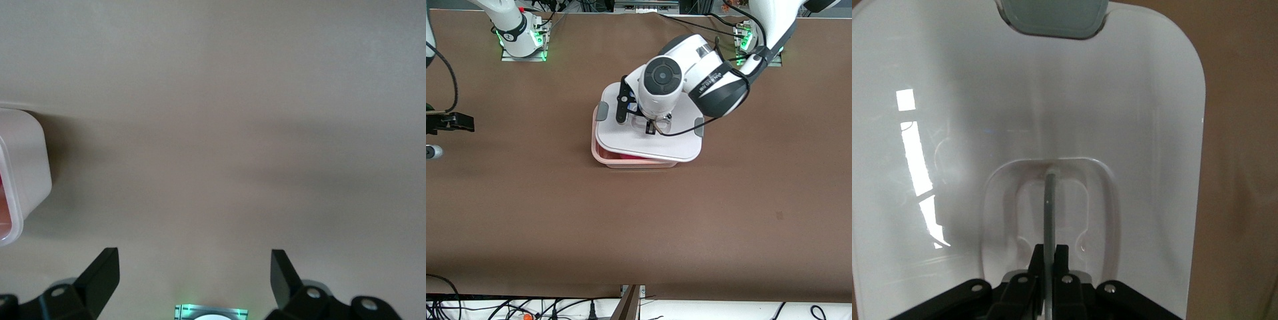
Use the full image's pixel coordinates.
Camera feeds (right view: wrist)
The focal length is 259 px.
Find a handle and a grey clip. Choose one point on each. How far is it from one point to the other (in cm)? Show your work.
Handle: pixel (1050, 206), depth ≈ 15.5 cm
Grey clip: pixel (1051, 16), depth ≈ 16.8 cm
Difference across the image ≈ 12.2 cm
Depth difference = 16.8 - 15.5 = 1.3 cm
Straight-line distance = √(difference across the image² + depth difference²) = √(12.2² + 1.3²) = 12.3 cm
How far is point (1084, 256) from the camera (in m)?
0.199
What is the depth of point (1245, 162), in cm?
49.7
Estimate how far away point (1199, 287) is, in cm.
48.2
